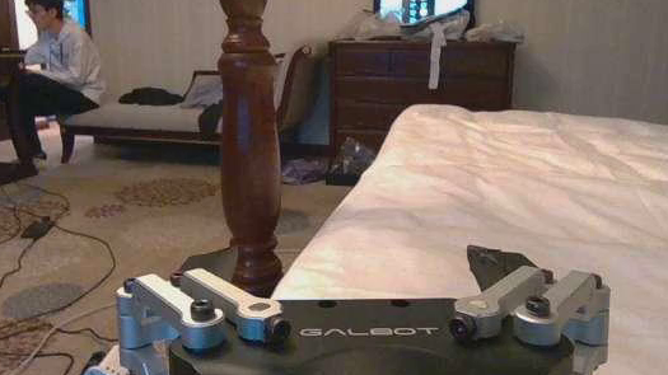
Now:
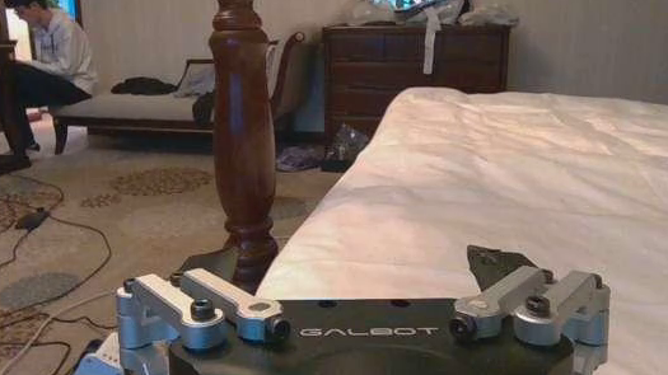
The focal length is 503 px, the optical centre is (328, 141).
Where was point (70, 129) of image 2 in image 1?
[77, 138]
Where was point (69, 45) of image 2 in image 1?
[79, 54]
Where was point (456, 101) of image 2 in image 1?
[460, 119]
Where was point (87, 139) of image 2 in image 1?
[93, 148]
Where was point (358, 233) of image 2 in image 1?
[361, 257]
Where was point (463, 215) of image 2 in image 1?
[465, 241]
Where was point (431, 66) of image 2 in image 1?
[437, 81]
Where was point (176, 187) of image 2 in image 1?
[180, 198]
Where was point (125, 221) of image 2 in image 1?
[129, 232]
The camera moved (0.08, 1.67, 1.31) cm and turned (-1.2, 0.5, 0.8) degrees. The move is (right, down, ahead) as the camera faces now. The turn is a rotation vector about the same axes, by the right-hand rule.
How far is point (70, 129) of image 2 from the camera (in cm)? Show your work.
In image 1: (77, 138)
Lens distortion: small
With the camera's turn undone = (77, 138) rotated by (1.2, -0.5, -0.8) degrees = (71, 131)
Shift in y = 131 - 129 = 2 px, too small to triangulate
Depth: about 416.6 cm
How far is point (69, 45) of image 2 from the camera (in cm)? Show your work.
In image 1: (79, 54)
Lens distortion: small
With the camera's turn undone = (79, 54) rotated by (1.2, -0.5, -0.8) degrees = (71, 46)
Shift in x = 71 - 69 = 2 px, too small to triangulate
Depth: about 332.8 cm
